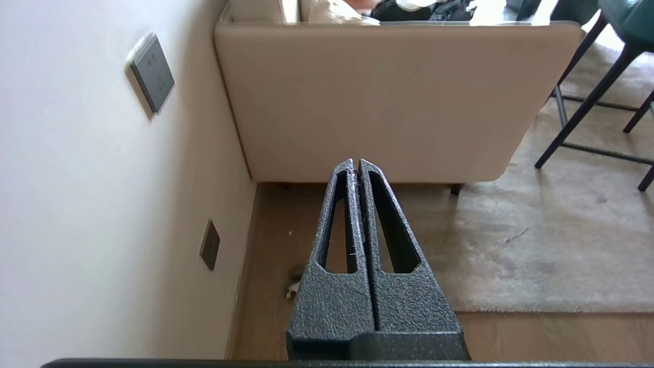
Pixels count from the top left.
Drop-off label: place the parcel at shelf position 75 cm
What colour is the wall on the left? White.
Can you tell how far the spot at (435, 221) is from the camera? 119.8 centimeters
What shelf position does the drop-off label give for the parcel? The label gives a shelf position of 75 cm.
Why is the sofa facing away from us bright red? It's beige, not red.
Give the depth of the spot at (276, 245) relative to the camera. 114.7 centimeters
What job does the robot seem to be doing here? No clear task; the gripper is closed and empty.
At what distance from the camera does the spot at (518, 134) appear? 95.7 centimeters
